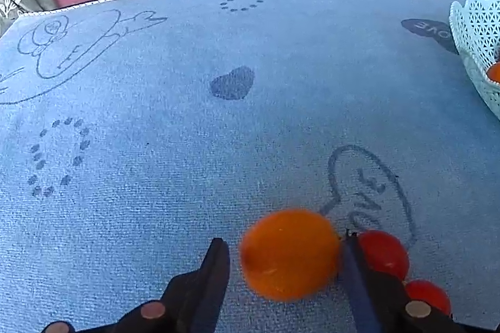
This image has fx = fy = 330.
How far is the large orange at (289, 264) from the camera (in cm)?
13.1
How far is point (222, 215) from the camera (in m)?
0.163
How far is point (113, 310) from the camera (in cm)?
12.6
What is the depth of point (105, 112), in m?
0.205
